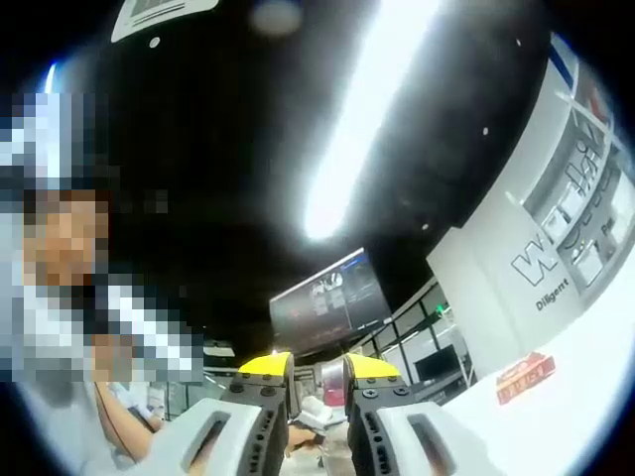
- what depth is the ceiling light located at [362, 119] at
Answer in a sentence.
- The camera is separated from the ceiling light located at [362, 119] by 137.5 centimetres.
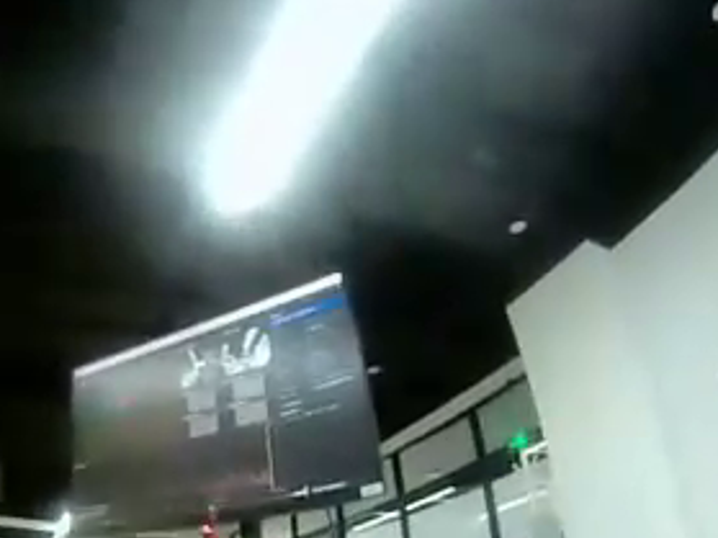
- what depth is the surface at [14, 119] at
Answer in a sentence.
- The camera is separated from the surface at [14, 119] by 179.2 centimetres.
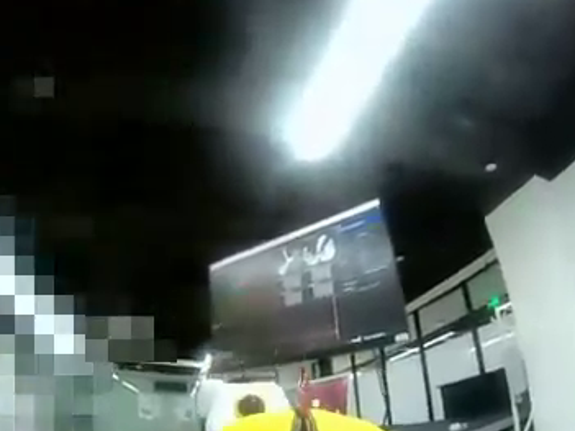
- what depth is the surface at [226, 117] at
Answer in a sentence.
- The camera is separated from the surface at [226, 117] by 217.5 centimetres.
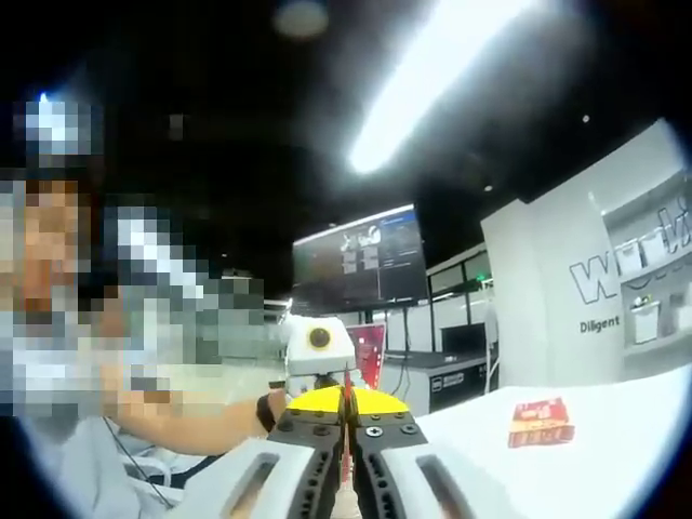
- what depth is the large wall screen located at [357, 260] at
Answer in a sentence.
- The camera is separated from the large wall screen located at [357, 260] by 85.0 centimetres.
